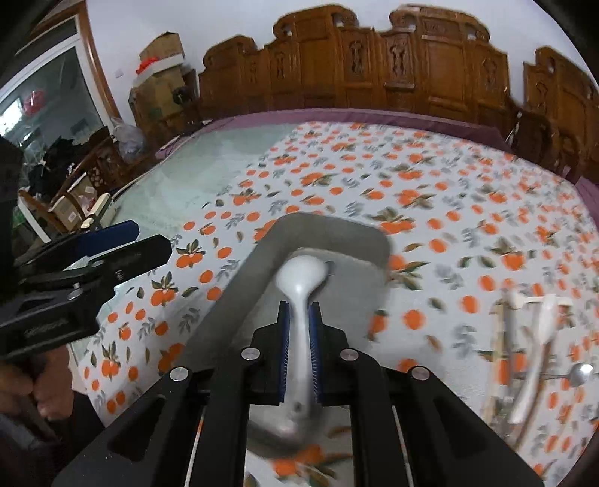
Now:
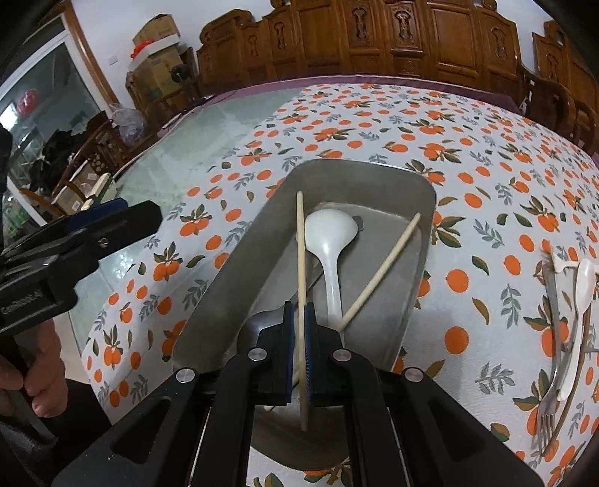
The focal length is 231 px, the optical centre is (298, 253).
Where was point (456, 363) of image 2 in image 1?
hidden
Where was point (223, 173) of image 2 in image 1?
[217, 211]
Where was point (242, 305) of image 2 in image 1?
[229, 333]
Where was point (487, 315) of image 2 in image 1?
[440, 349]
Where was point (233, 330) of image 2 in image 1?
[221, 353]
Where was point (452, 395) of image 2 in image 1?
hidden
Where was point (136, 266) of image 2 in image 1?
[134, 289]
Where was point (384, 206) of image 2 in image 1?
[354, 254]
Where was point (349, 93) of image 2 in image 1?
[337, 134]
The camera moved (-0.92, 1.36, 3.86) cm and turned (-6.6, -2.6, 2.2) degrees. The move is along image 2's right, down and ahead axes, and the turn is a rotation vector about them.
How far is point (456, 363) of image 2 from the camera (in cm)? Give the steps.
Match in image 1: hidden, so can't triangulate
Estimated depth ≈ 12.0 cm
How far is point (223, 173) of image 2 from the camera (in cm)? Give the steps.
Match in image 1: (217, 211)
Lens distortion: too large to triangulate
Estimated depth ≈ 33.4 cm
